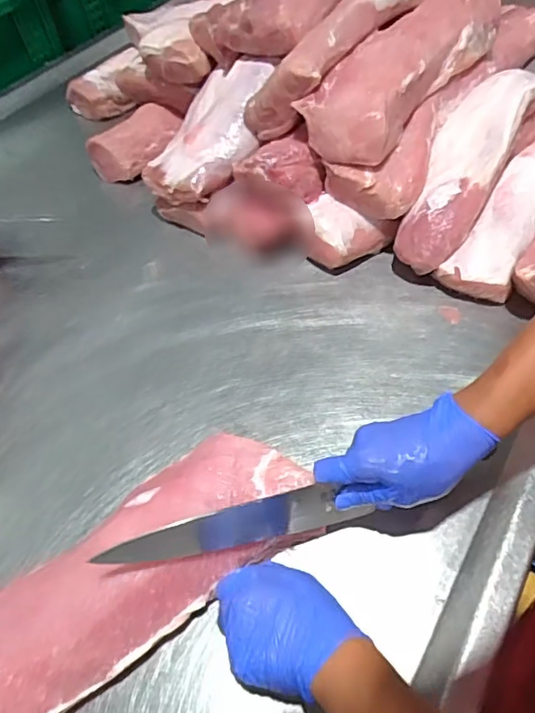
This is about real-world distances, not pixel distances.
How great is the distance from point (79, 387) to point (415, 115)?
556 mm

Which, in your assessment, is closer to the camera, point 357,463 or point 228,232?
point 357,463

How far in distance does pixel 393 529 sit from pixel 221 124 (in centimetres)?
57.7

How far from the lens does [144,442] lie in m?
0.597

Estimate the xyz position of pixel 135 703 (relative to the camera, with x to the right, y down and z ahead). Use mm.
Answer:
(-108, 285, 439)

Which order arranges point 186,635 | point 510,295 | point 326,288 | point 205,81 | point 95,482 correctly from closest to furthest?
1. point 186,635
2. point 95,482
3. point 510,295
4. point 326,288
5. point 205,81

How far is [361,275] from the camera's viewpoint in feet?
2.382

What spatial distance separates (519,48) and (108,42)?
2.688 feet

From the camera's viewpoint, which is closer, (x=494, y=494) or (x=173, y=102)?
(x=494, y=494)

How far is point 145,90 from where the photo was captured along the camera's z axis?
0.923 metres

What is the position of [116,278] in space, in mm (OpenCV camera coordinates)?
(-209, -108, 760)

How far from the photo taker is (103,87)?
3.175 feet

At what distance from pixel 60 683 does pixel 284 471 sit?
0.801ft

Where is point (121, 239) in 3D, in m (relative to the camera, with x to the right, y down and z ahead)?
(-0.216, -0.174, 0.811)

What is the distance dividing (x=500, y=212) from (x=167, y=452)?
0.521 metres

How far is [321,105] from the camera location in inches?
26.57

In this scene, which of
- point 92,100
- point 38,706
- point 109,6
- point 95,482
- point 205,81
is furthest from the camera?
point 109,6

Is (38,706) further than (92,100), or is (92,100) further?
(92,100)

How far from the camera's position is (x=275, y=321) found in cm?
68.8

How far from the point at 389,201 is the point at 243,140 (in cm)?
22.7

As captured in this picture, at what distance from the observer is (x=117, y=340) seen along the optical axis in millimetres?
686

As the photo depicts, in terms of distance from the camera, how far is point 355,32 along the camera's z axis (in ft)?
2.365

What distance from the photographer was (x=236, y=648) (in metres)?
0.410
